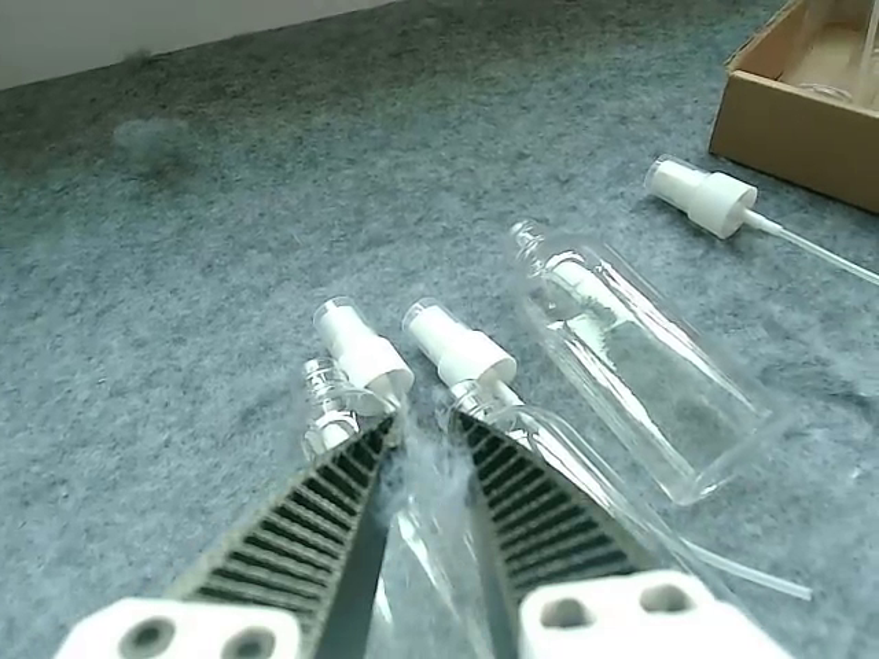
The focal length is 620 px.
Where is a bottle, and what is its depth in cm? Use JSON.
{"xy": [684, 411], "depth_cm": 21.3}
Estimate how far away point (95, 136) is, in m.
0.34
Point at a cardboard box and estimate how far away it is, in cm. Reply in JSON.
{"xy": [804, 137], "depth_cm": 25.9}
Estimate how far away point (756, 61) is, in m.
0.28
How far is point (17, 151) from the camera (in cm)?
34.2
